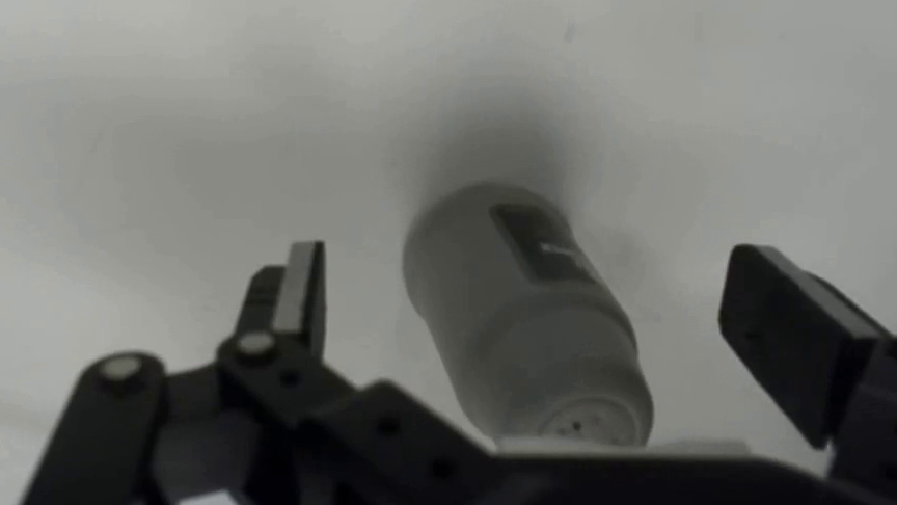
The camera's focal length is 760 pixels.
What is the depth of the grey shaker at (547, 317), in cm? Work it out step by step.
True span: about 3.5 cm
Opposite edges: (444, 368), (608, 289)
Span in pixels = sqrt((608 - 444)^2 + (368 - 289)^2) = 182 px
Depth = focal length * true span / span in pixels = 760 * 3.5 / 182 = 14.6 cm
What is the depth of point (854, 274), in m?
0.201
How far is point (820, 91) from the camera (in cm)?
18.0
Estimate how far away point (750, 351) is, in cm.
15.3
